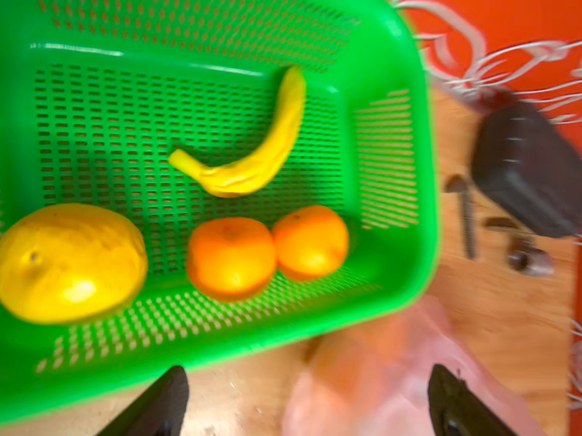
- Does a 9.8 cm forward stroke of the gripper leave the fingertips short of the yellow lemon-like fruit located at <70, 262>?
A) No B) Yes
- A)
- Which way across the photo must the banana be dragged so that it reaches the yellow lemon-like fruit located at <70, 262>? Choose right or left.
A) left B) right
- A)
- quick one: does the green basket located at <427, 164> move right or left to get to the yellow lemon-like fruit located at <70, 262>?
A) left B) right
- A)
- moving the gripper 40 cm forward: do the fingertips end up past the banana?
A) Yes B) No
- A)
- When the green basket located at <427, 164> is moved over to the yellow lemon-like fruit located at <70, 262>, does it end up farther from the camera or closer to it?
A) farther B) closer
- B)
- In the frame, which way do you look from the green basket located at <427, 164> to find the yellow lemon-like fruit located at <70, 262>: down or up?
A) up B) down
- B)
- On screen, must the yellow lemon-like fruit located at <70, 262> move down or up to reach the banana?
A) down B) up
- B)
